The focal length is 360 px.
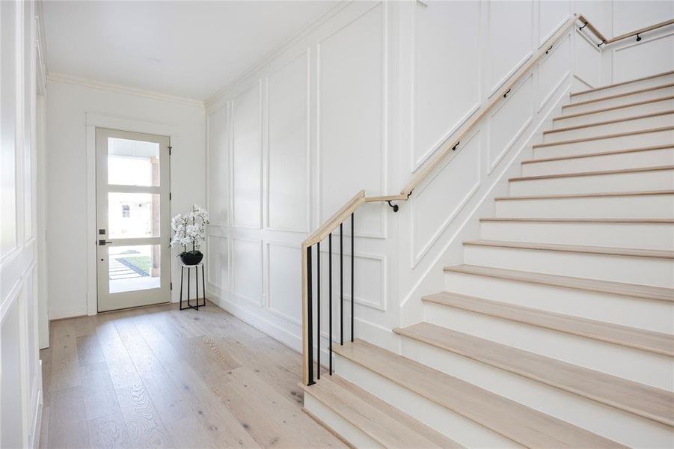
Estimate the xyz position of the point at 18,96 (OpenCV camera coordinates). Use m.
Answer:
(-1.23, -0.50, 1.39)

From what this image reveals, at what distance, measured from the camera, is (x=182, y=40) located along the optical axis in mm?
3240

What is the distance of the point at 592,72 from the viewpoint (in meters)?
4.08

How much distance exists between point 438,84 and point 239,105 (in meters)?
2.58

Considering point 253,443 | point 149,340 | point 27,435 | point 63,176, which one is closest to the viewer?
point 27,435

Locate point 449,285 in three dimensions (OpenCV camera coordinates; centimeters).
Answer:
(77, 42, 245)

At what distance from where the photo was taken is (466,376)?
1.84 m

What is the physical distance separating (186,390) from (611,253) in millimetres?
2773

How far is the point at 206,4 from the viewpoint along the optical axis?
2713 mm

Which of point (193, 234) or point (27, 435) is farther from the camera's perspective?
point (193, 234)

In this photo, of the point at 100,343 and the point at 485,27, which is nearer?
the point at 485,27

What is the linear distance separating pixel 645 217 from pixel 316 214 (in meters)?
2.19

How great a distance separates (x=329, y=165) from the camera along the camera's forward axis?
2.79 metres

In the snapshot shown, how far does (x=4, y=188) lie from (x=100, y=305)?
389 centimetres

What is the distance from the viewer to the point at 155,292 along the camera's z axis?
15.4ft

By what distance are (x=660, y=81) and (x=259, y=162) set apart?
3823 millimetres

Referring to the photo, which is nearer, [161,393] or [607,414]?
[607,414]

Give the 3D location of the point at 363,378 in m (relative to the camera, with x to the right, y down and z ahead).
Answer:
(0.16, 0.90, 2.10)

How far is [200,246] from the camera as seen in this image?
4.99 metres

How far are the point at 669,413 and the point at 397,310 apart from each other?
4.12 feet

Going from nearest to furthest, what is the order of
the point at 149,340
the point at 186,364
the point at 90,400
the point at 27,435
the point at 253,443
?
1. the point at 27,435
2. the point at 253,443
3. the point at 90,400
4. the point at 186,364
5. the point at 149,340

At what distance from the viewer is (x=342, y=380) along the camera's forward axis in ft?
7.27

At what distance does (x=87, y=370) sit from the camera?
9.18ft
